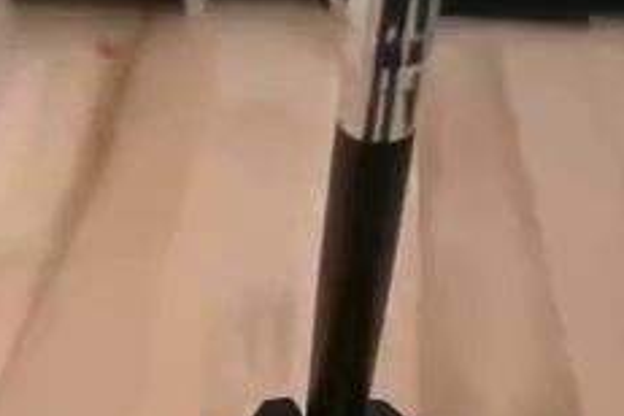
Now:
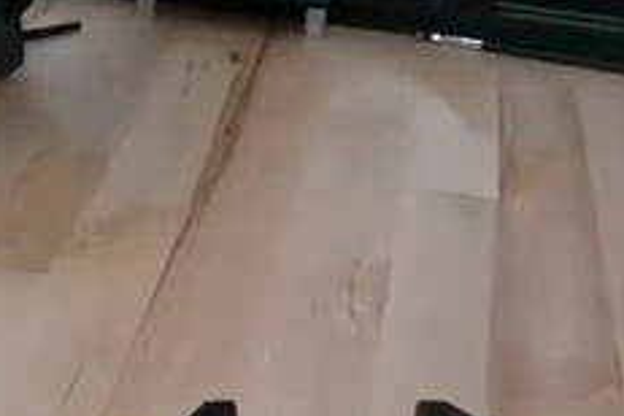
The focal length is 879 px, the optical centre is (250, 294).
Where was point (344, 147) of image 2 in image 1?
[237, 147]
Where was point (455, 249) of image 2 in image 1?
hidden
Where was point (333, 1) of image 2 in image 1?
out of view
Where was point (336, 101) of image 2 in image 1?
[225, 91]
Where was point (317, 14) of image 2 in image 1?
out of view
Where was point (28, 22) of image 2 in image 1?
out of view
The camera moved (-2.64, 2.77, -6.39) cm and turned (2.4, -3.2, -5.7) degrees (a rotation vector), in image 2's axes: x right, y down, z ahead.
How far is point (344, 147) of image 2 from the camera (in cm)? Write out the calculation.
Match in image 1: (237, 147)
Lens distortion: small
Corrected for the turn = (237, 147) rotated by (-2.4, 3.2, 5.7) degrees = (299, 186)
Parallax in x = 299 - 344 = -45 px
Pixels from centre = 299 - 250 = 49 px
Depth = (focal length * move right - pixels from centre * move ahead) / parallax = (879 * (-2.64) - 49 * (-6.39)) / (-45) = (-2320.56 - (-313.11)) / (-45) = -2007.45 / (-45) = 44.6 cm
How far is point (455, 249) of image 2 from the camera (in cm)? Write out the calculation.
Match in image 1: hidden, so can't triangulate
Depth ≈ 38.5 cm
